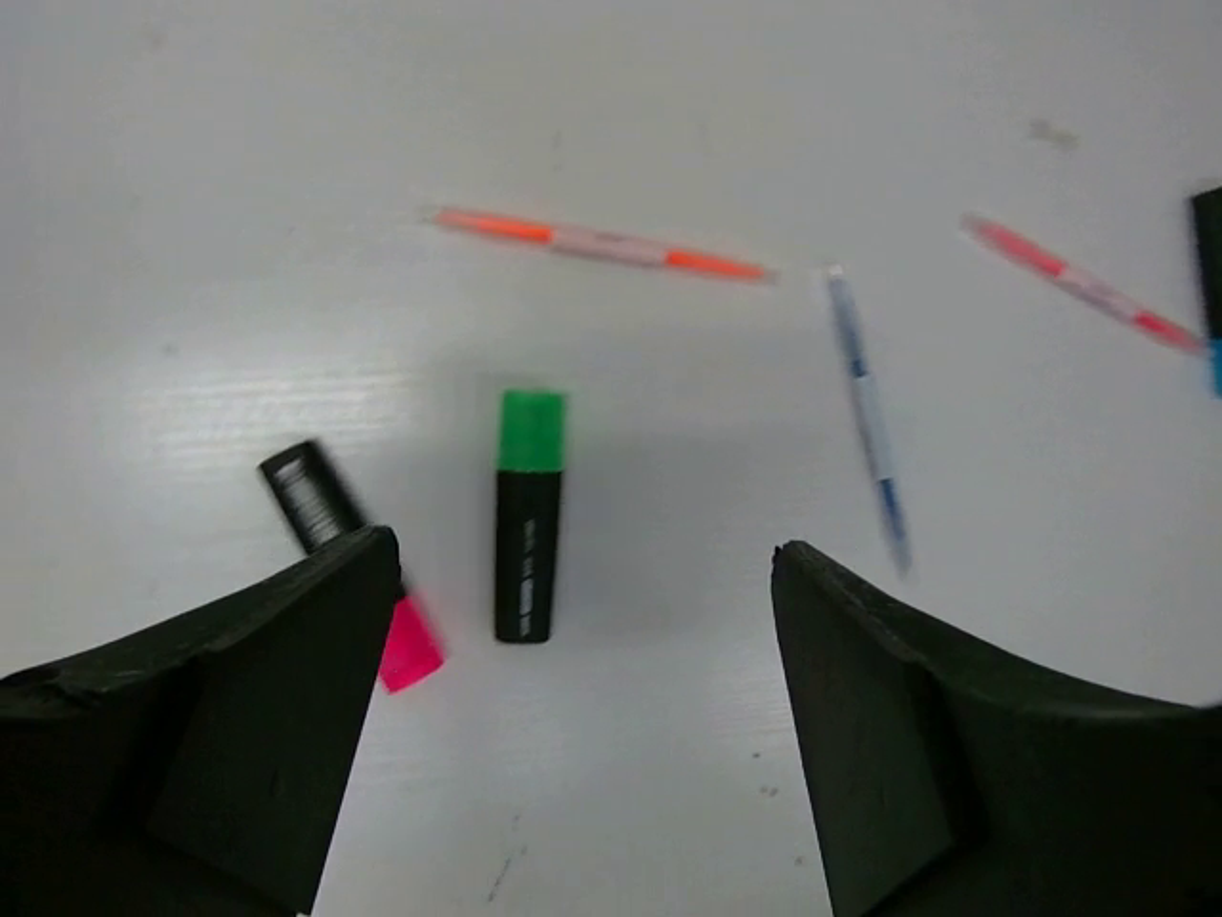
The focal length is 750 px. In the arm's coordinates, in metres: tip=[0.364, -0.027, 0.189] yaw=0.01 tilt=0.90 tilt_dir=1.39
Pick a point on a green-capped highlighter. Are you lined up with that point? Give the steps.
Green-capped highlighter: at (531, 415)
Spot straight below the gripper: (509, 504)
Offset right in the image ≈ 0.008 m
Offset up in the image ≈ 0.036 m
Image right, in the arm's axes = (cos(yaw), sin(yaw)) = (cos(0.01), sin(0.01)) = (1.000, 0.010)
Image up, in the arm's axes = (-sin(yaw), cos(yaw)) = (-0.010, 1.000)
Move = offset right × image right + offset up × image up = 0.008 × (1.000, 0.010) + 0.036 × (-0.010, 1.000) = (0.008, 0.036) m
New position = tip + move = (0.364, -0.027) + (0.008, 0.036) = (0.372, 0.009) m
Distance to move = √(0.008² + 0.036²) = 0.037 m
Lined up (within 0.02 m)? 0.037 ≥ 0.02, so no
